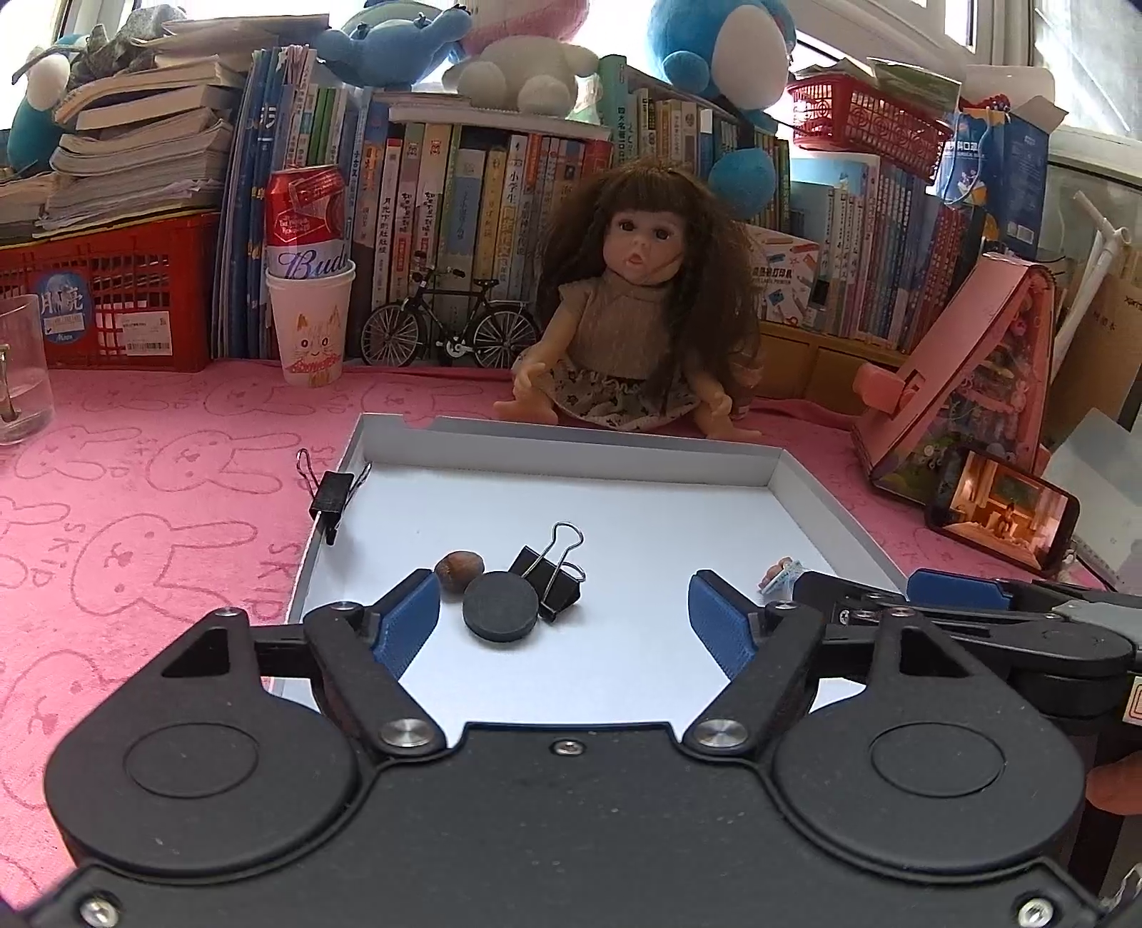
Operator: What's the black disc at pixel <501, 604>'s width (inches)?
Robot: 1.3
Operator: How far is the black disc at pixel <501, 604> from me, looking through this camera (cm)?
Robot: 22.4
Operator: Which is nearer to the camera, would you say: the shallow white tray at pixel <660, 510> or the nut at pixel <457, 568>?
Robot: nut
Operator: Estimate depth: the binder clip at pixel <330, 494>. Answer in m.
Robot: 0.233
